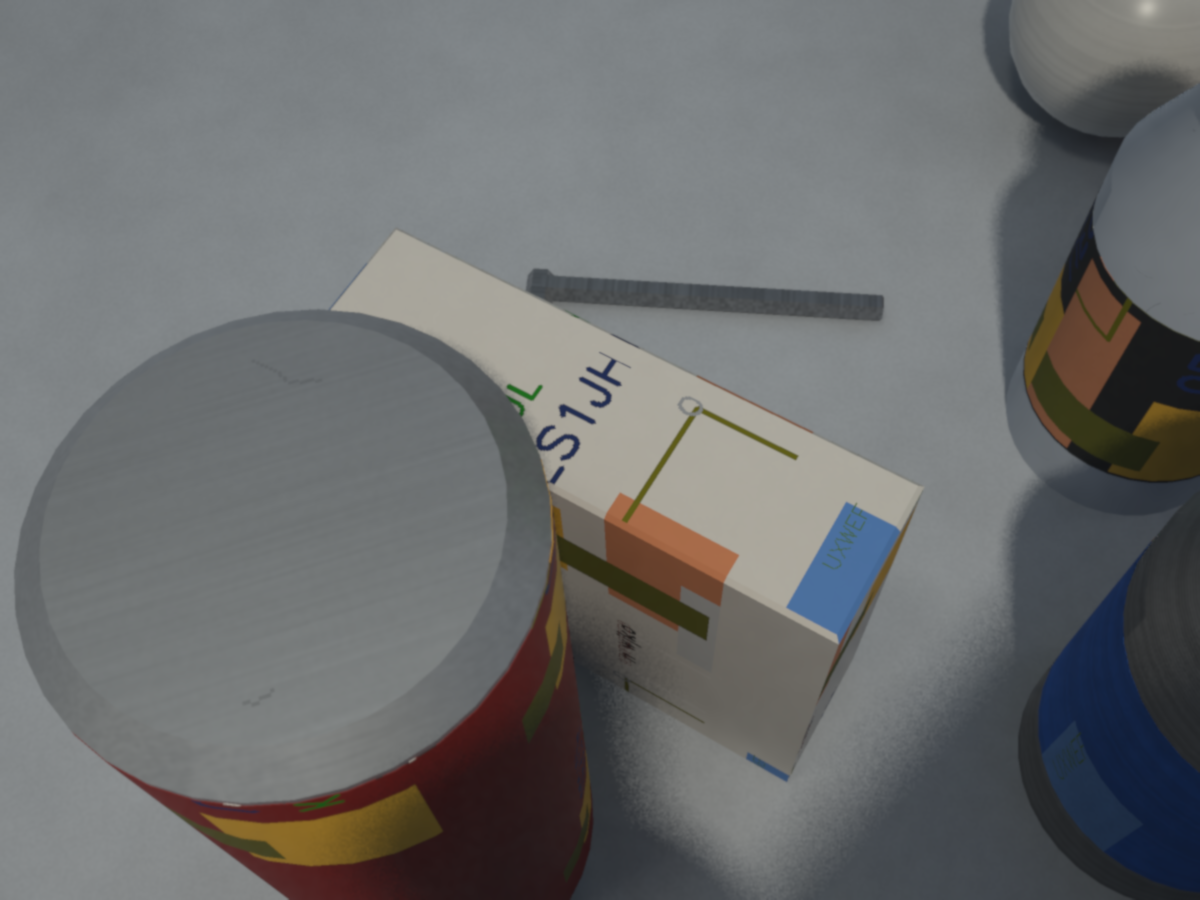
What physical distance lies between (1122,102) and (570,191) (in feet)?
0.40

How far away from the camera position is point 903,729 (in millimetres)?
255

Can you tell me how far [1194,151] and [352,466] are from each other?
14.3 cm

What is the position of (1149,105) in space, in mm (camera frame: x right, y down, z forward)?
(117, -74, 290)

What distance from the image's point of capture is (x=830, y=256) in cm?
30.6

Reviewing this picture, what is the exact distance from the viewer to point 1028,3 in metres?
0.29

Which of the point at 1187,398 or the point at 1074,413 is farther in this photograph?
the point at 1074,413

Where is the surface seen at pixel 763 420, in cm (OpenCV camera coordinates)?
(2.4, -0.4, 20.0)

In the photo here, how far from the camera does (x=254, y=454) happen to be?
0.13 metres

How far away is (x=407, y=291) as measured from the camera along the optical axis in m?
0.21

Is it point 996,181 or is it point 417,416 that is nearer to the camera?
point 417,416

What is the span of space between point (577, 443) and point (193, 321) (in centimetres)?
13.8

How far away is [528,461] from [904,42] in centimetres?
23.9

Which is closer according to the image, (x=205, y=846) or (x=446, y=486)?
(x=446, y=486)

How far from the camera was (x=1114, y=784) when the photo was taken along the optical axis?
0.693ft

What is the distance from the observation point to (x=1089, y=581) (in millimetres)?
268

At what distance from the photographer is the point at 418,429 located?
13.5 centimetres
